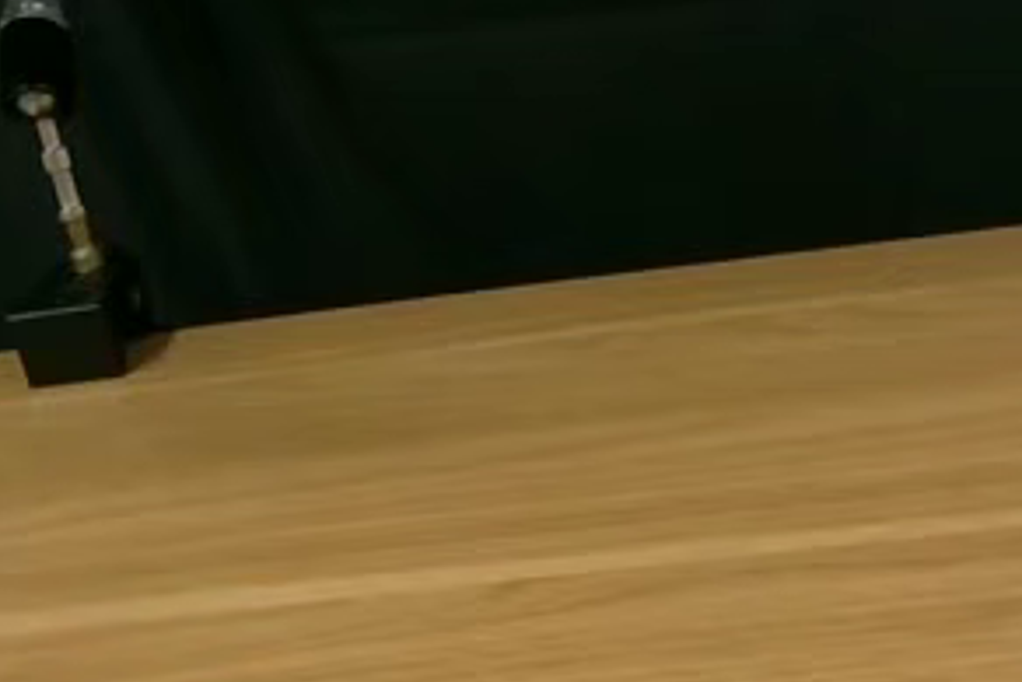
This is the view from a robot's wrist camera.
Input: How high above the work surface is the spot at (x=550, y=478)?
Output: Its height is 0.0 cm.
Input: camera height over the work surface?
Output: It's 23.1 cm up.
